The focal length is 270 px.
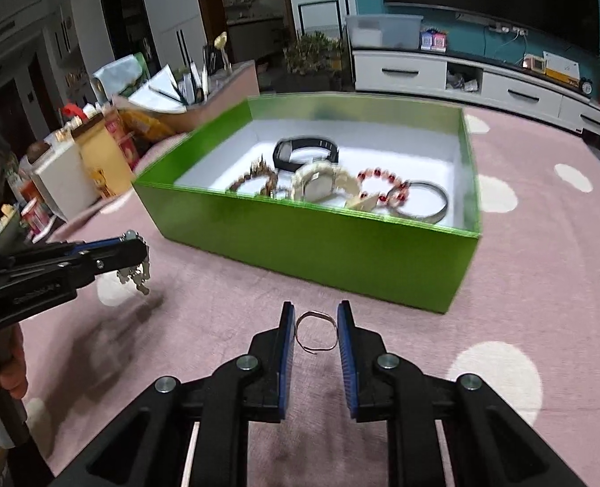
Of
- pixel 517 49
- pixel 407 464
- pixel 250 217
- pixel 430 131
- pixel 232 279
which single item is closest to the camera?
pixel 407 464

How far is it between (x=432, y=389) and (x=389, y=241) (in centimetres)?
8.5

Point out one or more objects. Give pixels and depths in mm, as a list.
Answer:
- green box (322, 241): 158 mm
- pink dotted tablecloth (544, 272): 158 mm

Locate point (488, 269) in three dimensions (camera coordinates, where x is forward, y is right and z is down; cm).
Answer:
(17.5, 14.5, 2.1)

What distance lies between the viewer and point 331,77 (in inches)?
59.34

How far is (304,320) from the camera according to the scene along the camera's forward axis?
179mm

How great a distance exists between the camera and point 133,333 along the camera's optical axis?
0.624 feet

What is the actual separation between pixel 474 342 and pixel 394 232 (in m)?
0.096

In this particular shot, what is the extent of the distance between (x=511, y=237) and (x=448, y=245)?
13.2cm

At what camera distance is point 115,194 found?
36.6 centimetres

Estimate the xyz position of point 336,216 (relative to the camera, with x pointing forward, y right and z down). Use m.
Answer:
(0.139, 0.018, -0.014)

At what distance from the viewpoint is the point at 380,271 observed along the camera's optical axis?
0.157m

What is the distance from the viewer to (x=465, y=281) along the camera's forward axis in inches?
6.82

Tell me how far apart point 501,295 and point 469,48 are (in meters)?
2.042

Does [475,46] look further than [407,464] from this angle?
Yes

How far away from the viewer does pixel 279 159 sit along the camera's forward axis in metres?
0.288

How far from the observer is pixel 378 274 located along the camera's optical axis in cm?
15.9

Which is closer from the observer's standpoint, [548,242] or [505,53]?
[548,242]
